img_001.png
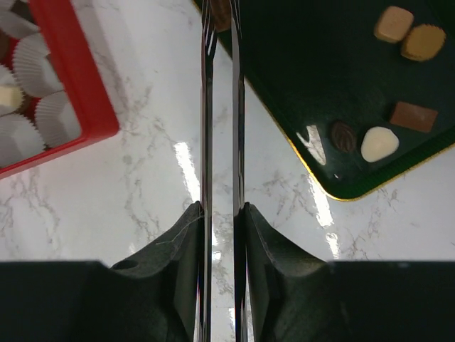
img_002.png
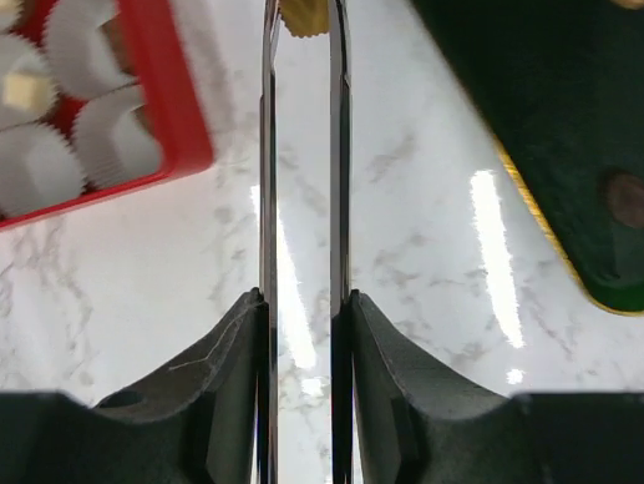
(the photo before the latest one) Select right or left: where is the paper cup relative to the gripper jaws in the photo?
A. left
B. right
A
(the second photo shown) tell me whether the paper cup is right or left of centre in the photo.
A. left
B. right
A
